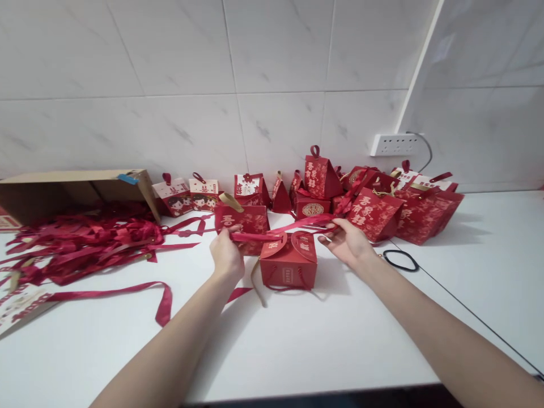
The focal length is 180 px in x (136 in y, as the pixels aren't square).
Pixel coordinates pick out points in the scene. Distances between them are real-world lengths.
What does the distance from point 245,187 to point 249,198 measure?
0.374 ft

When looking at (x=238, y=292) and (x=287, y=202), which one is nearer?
(x=238, y=292)

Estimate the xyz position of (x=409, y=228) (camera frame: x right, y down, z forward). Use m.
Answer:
(0.330, 0.079, 0.418)

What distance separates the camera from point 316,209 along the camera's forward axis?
501mm

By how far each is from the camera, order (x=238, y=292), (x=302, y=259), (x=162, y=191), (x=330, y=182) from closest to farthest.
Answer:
(x=302, y=259) → (x=238, y=292) → (x=330, y=182) → (x=162, y=191)

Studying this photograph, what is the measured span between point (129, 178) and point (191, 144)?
0.223m

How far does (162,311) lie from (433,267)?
1.621ft

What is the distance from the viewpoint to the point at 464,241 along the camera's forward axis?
0.406m

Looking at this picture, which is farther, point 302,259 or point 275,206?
point 275,206

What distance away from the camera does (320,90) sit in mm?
491

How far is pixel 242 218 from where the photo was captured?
375 millimetres

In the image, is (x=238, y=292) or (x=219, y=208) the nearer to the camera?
(x=238, y=292)

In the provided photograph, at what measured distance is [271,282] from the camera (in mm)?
300

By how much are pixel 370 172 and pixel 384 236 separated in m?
0.208

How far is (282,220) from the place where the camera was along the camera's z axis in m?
0.565

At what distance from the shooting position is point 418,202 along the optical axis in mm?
396

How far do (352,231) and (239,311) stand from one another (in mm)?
242

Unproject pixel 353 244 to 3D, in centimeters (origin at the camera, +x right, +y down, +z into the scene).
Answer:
(12.8, 8.5, 27.6)

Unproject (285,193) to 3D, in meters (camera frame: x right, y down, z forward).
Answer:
(0.042, -0.045, 0.557)

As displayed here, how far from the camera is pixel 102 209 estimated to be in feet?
1.887

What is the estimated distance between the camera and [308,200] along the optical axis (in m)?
0.505

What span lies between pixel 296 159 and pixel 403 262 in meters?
0.469

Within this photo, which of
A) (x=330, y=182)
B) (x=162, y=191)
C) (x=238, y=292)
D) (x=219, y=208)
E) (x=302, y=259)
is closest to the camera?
(x=302, y=259)
